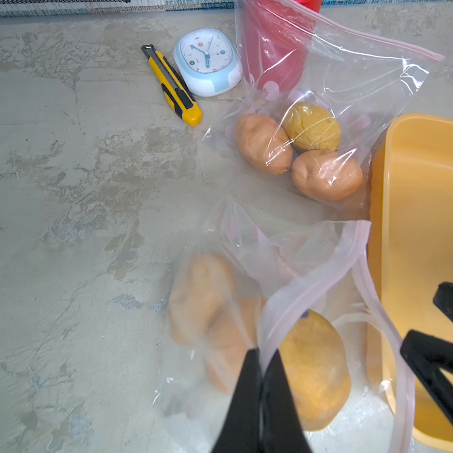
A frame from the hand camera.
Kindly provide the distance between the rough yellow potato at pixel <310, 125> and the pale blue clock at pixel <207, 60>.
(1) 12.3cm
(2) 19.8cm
2

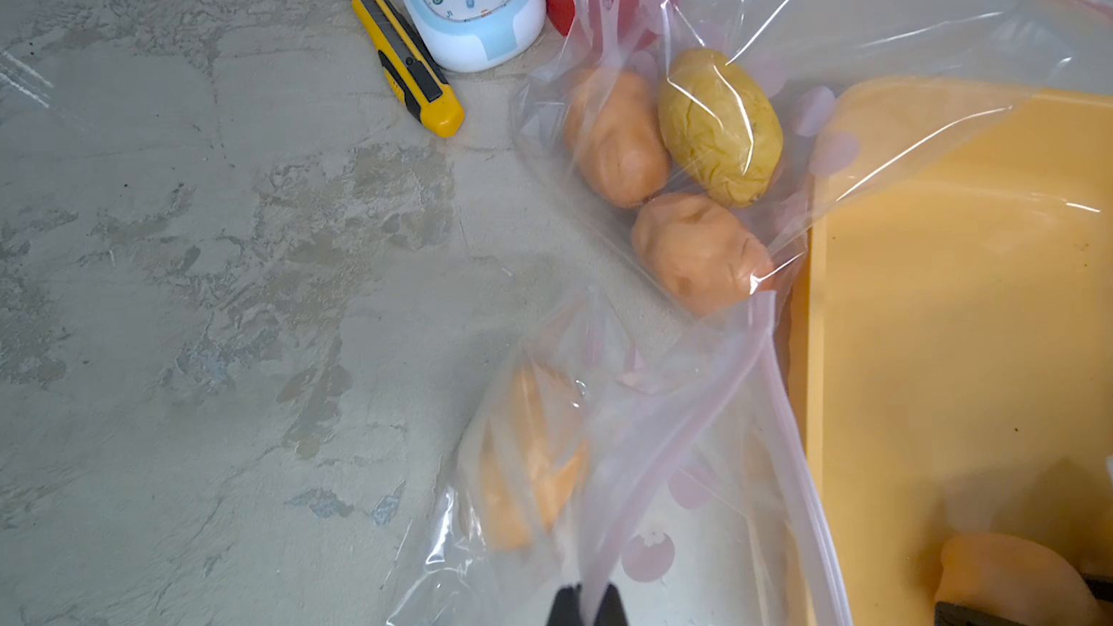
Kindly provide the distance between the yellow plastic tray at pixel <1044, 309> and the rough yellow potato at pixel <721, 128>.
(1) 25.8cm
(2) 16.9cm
1

